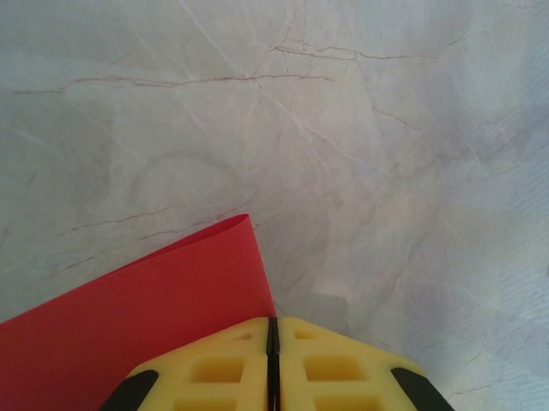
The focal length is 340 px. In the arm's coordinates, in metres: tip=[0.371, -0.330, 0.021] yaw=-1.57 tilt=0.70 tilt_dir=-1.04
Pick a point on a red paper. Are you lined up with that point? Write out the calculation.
Red paper: at (67, 351)
Going straight down, the gripper lands at: (269, 332)
Gap right in the image ≈ -0.049 m
Gap up in the image ≈ 0.010 m (measured in the arm's xy plane; from this camera angle, the point appears below the landing spot)
Image right, in the arm's axes = (cos(yaw), sin(yaw)) = (cos(-1.57), sin(-1.57)) = (0.001, -1.000)
Image up, in the arm's axes = (-sin(yaw), cos(yaw)) = (1.000, 0.001)
Move = gap right × image right + gap up × image up = -0.049 × (0.001, -1.000) + 0.010 × (1.000, 0.001) = (0.010, 0.049) m
Target = tip + move = (0.371, -0.330) + (0.010, 0.049) = (0.381, -0.281) m
Distance to move = √(0.010² + 0.049²) = 0.050 m
Lined up (within 0.02 m)? 0.050 ≥ 0.02, so no
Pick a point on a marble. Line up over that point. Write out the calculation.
Marble: at (376, 132)
Going straight down, the gripper lands at: (269, 332)
Gap right in the image ≈ 0.040 m
Gap up in the image ≈ 0.056 m
Image right, in the arm's axes = (cos(yaw), sin(yaw)) = (cos(-1.57), sin(-1.57)) = (0.001, -1.000)
Image up, in the arm's axes = (-sin(yaw), cos(yaw)) = (1.000, 0.001)
Move = gap right × image right + gap up × image up = 0.040 × (0.001, -1.000) + 0.056 × (1.000, 0.001) = (0.056, -0.040) m
Target = tip + move = (0.371, -0.330) + (0.056, -0.040) = (0.427, -0.370) m
Distance to move = √(0.056² + (-0.040)²) = 0.069 m
Lined up before moving (within 0.02 m)? 0.069 ≥ 0.02, so no
